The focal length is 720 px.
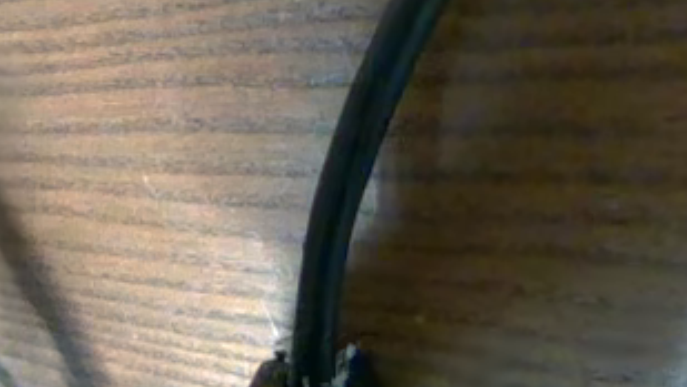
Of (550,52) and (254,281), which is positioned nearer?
(550,52)

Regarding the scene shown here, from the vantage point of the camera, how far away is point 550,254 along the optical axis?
7.7 centimetres

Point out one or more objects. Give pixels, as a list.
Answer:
- black cable [372, 96]

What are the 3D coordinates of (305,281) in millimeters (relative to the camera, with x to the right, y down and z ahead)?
(-5, 10, 85)

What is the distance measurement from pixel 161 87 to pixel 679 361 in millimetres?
66

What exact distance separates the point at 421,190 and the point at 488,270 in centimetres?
1.1

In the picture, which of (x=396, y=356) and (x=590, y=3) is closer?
(x=590, y=3)

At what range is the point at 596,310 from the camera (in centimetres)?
7.7

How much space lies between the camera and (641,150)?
69mm

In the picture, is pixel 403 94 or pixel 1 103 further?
pixel 1 103

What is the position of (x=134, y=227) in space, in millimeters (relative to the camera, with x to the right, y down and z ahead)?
(-30, 5, 102)

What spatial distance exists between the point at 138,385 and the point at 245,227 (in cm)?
4.0

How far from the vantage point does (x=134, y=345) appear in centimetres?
11.2

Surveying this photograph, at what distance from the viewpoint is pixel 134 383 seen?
11.6cm

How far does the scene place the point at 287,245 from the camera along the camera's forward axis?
0.298 feet

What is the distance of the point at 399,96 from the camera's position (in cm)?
7.5

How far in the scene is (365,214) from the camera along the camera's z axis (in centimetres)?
8.4

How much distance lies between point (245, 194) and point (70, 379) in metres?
0.057
